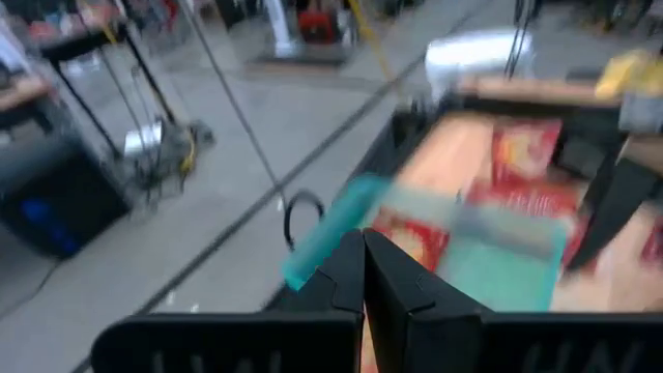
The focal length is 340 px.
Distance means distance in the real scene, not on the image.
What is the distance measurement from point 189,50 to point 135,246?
422.1cm

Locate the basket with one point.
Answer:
(342, 224)

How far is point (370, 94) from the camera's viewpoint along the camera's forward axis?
2856 mm

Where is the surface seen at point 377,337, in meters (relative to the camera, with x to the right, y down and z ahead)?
(0.011, 0.038, 0.086)

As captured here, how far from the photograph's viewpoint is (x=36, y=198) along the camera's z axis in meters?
1.794

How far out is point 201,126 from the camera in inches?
117.12

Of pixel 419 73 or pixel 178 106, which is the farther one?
pixel 178 106

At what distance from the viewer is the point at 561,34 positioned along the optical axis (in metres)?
3.092

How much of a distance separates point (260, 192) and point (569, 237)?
6.232 feet

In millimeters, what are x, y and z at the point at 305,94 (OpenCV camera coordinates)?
(-272, -892, 3145)

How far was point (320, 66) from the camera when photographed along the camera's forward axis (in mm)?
3622

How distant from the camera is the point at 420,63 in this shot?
3134 mm

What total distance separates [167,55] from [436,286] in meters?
6.119

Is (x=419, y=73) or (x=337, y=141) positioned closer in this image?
(x=337, y=141)

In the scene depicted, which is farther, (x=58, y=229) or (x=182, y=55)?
(x=182, y=55)

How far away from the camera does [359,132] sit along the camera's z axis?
2.408 m

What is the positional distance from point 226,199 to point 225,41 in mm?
3945

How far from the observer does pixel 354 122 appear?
253.3 centimetres
